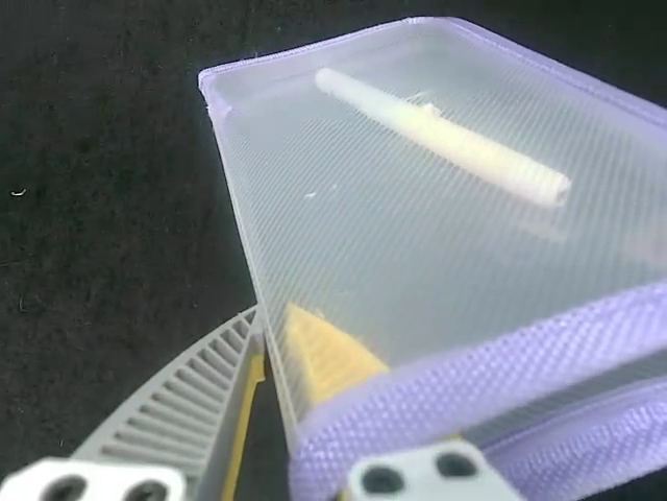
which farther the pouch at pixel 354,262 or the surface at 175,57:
the surface at 175,57
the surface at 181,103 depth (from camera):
27 cm
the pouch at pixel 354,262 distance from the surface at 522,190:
8 cm
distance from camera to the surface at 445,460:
7 cm
